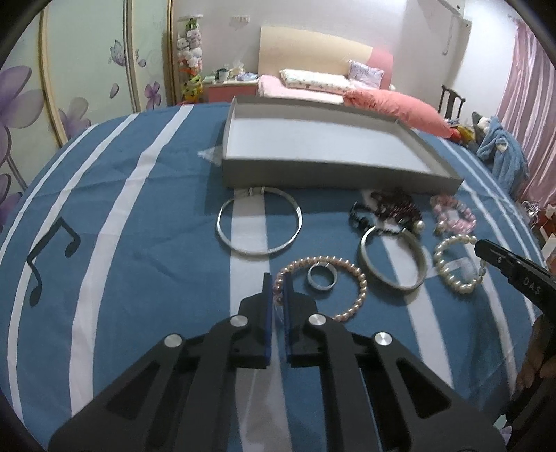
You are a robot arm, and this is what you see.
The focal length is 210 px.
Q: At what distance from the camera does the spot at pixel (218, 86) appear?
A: About 154.7cm.
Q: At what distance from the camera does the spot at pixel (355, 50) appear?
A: About 155.5cm.
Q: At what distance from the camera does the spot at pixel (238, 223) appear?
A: About 17.3cm.
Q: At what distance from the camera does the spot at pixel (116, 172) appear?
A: About 20.8cm.
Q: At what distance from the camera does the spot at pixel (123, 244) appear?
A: About 14.6cm.
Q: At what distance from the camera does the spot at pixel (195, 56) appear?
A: About 138.2cm.
